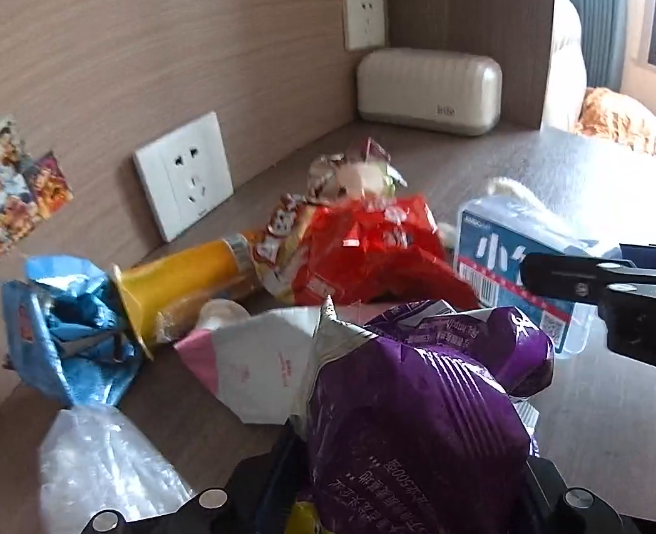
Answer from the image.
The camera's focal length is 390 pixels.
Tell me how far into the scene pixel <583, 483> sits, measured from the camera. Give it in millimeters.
115 mm

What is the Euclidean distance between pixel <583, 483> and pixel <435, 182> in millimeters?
271 mm

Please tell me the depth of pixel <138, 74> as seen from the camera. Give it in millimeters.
242 mm

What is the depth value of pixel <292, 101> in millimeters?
390 mm

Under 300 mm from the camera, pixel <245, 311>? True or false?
true

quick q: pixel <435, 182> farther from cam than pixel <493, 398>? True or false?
true

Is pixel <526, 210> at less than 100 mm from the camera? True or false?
false

